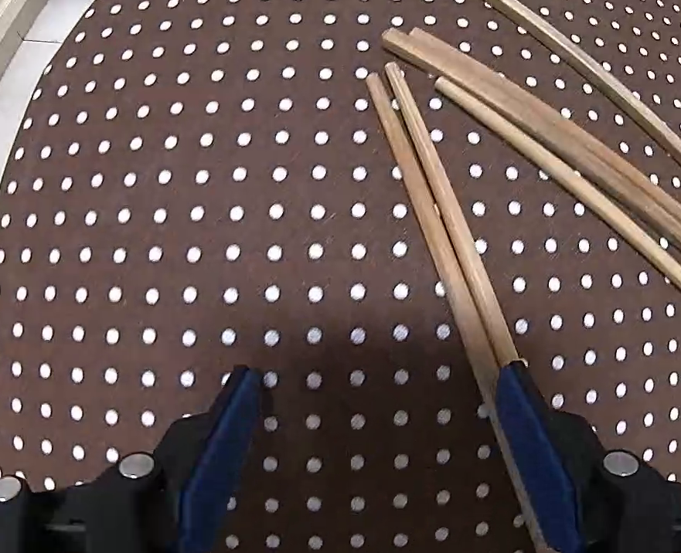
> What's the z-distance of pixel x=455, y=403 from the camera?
12.5 centimeters
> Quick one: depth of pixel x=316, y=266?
13.0 centimeters
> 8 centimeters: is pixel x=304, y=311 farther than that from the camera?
yes
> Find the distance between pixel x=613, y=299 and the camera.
13.1 centimeters
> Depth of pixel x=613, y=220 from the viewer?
13.3 centimeters
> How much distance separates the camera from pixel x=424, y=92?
14.1 centimeters
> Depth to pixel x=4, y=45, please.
81.0 centimeters
